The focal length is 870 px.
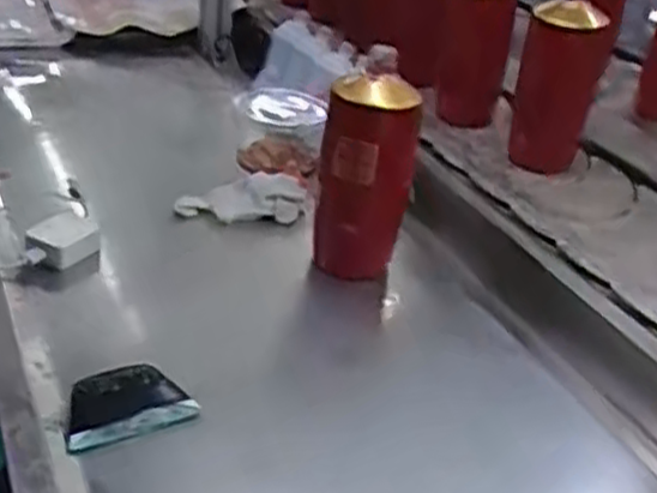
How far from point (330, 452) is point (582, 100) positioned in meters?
0.57

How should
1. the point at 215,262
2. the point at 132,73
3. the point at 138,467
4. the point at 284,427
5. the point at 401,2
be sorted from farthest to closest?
the point at 401,2, the point at 132,73, the point at 215,262, the point at 284,427, the point at 138,467

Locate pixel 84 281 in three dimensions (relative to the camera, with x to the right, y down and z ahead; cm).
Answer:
(-21.7, 3.1, 77.1)

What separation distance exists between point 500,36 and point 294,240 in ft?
1.34

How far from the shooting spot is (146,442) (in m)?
0.59

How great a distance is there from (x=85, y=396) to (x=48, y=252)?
0.22m

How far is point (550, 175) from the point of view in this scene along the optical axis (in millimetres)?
1026

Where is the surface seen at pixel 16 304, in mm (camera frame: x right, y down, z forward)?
(-264, 49, 731)

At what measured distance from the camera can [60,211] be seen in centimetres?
83.2

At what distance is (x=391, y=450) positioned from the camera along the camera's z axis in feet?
2.10

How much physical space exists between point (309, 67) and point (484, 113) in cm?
25.9

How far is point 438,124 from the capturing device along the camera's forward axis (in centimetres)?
110.7

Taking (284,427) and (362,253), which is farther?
(362,253)

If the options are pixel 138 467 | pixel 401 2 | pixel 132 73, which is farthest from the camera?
pixel 401 2

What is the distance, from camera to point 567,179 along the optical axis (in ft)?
3.35

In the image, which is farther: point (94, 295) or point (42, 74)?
point (42, 74)

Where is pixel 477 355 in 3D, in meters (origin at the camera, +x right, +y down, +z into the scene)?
(0.117, 0.086, 0.688)

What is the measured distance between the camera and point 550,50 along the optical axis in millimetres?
987

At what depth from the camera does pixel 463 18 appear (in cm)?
108.5

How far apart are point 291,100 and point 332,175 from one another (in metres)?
0.28

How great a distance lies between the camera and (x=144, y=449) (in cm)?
58.6

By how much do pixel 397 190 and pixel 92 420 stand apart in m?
0.35

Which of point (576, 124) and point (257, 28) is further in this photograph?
point (257, 28)
